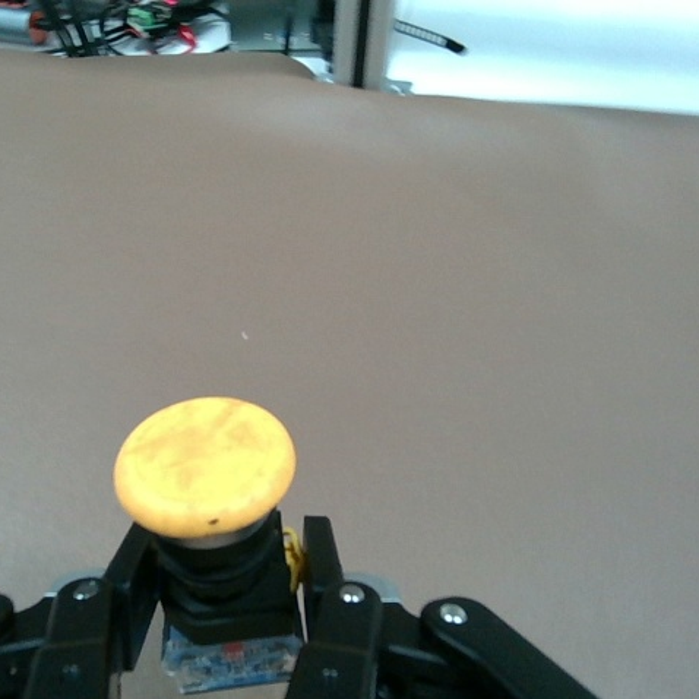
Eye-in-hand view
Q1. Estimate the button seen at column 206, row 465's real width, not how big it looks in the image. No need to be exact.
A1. 4 centimeters

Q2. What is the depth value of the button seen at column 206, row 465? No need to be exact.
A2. 12 centimeters

